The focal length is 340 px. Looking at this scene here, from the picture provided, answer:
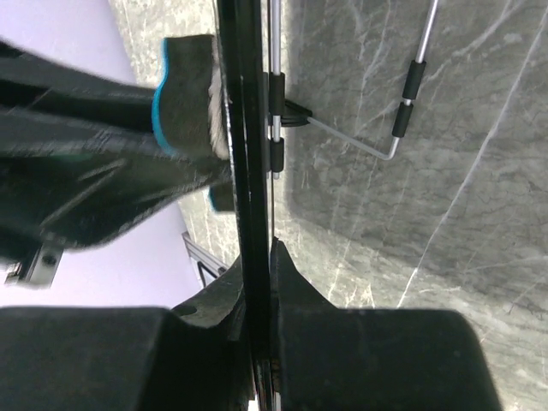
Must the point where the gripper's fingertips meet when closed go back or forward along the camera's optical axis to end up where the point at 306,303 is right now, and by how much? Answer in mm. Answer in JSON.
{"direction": "back", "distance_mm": 69}

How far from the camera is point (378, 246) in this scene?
0.347 m

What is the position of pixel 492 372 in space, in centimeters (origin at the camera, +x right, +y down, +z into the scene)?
(18.9, 15.1, 29.8)

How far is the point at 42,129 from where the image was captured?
0.103 m

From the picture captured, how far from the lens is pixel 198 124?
0.092 metres

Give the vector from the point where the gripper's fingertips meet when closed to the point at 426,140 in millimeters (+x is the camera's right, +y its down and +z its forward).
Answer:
(117, -67, 109)

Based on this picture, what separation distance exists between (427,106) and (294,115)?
0.465 ft

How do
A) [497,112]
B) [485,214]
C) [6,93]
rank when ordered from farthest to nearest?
[485,214] → [497,112] → [6,93]

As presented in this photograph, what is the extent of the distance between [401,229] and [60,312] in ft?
1.020

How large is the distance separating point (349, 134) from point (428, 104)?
3.29 inches

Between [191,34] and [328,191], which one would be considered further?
[191,34]

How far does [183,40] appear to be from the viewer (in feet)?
0.310

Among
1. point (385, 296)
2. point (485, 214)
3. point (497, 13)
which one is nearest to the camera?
point (497, 13)

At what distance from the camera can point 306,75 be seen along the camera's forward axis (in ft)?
1.073

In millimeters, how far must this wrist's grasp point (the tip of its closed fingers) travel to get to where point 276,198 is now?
316

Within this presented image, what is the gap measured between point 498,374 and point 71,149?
0.361 meters

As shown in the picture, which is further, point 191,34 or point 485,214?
point 191,34

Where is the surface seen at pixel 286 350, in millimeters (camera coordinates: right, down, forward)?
(1, 14, 32)

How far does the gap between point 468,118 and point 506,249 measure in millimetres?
100

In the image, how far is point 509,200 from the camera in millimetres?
228

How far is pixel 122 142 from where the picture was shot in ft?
0.357

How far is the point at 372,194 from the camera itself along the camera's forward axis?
1.066ft

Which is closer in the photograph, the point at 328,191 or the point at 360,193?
the point at 360,193

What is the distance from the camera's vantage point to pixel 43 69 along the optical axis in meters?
0.112

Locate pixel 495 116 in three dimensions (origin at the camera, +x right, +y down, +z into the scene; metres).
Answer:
(0.138, -0.057, 0.214)

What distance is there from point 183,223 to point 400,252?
69.3 centimetres

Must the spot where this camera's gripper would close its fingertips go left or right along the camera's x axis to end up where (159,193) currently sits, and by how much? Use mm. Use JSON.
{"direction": "left", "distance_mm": 41}
